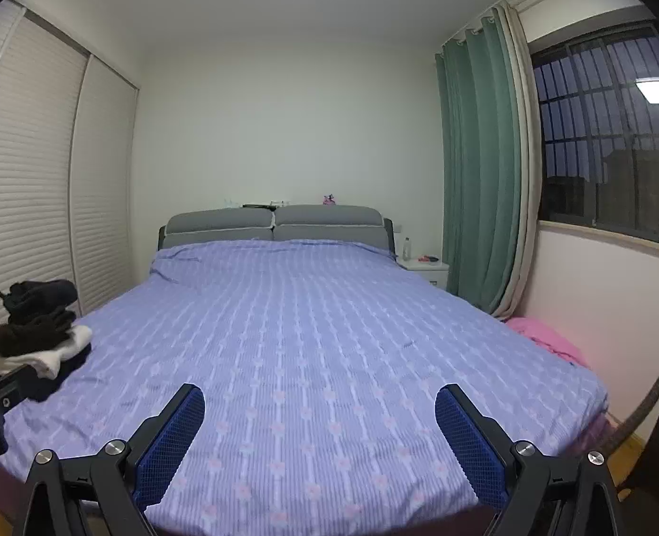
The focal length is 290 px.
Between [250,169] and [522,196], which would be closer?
[522,196]

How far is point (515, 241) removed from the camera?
1557 millimetres

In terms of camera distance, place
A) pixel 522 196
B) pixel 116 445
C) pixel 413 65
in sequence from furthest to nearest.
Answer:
pixel 413 65 → pixel 522 196 → pixel 116 445

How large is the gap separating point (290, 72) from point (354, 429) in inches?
108.38

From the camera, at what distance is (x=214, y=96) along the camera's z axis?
7.029 ft

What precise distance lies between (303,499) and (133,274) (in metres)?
2.653

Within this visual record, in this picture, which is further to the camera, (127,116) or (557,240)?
(127,116)

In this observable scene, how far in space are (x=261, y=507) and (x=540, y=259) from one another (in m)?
1.903

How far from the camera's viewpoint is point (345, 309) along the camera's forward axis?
101.9 cm

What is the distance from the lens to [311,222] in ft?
7.264

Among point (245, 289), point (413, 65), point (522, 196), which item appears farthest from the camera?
point (413, 65)

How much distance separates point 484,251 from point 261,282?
61.86 inches

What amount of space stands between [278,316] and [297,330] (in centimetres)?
13.2

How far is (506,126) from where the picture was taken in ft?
5.021

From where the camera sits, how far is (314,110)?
230.4 centimetres

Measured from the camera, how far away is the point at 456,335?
813mm

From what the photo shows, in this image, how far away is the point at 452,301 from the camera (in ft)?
3.765

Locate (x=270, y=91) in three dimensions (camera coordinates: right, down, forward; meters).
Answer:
(-0.497, -1.591, 2.217)

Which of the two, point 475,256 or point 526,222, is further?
point 475,256

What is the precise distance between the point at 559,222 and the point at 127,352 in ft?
7.137

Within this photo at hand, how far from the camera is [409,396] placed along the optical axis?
52.9 centimetres

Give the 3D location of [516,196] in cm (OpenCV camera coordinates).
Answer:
(116.5, -48.0, 151.4)

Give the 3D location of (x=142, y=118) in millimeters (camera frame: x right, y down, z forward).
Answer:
(-1700, -1462, 2047)
